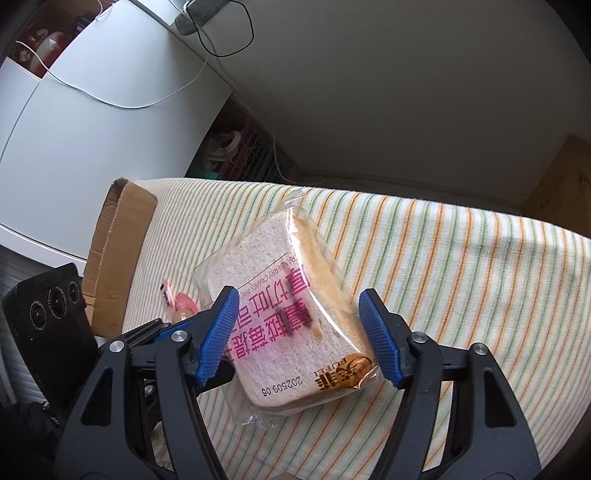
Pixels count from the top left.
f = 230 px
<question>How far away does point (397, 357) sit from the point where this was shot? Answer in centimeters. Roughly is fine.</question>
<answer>I'd estimate 6 cm.</answer>
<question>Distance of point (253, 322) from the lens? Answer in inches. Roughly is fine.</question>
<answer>Its depth is about 4 in.</answer>
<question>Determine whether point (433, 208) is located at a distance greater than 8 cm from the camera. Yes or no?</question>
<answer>yes</answer>
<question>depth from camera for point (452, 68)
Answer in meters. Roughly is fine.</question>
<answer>It's 0.27 m away.</answer>
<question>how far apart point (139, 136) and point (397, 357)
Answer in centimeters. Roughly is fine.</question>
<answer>Somewhere around 60 cm.</answer>
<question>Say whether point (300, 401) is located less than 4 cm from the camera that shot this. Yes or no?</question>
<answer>no</answer>
